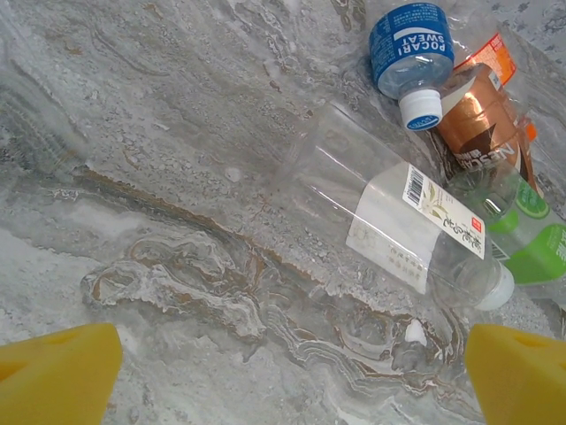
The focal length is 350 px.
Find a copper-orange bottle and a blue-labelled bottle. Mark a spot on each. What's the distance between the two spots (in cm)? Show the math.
Copper-orange bottle: pixel (478, 127), depth ~ 28.2 cm
Blue-labelled bottle: pixel (411, 49), depth ~ 26.1 cm
Difference across the image ~ 8.3 cm
Depth difference = 28.2 - 26.1 = 2.1 cm
Distance = sqrt(difference across the image**2 + depth difference**2) = sqrt(8.3**2 + 2.1**2) = 8.6 cm
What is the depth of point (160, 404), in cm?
18.0
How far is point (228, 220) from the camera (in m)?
0.221
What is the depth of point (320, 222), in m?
0.250
